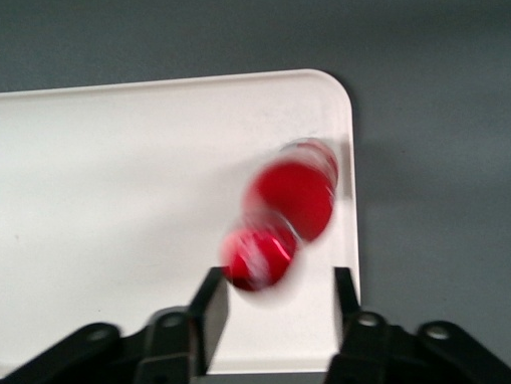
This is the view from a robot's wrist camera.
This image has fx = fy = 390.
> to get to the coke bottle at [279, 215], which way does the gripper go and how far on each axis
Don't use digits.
Zero inches to the right, one inch up, one inch forward
